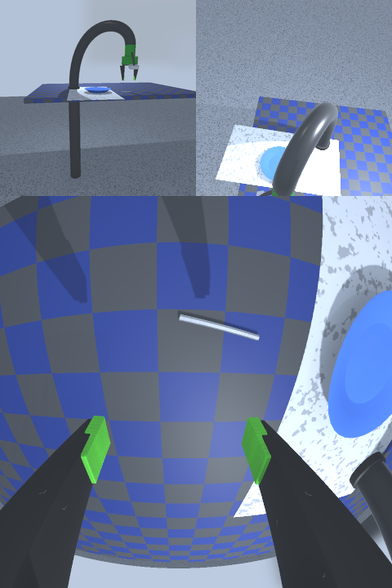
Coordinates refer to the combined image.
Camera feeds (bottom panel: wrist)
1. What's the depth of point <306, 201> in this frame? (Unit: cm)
about 10.2 cm
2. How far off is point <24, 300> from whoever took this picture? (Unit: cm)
about 12.4 cm
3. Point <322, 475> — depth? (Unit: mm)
about 281 mm
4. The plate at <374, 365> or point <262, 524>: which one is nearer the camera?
the plate at <374, 365>
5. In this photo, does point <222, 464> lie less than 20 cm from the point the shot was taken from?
nope
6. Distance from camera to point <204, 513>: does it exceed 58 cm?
nope
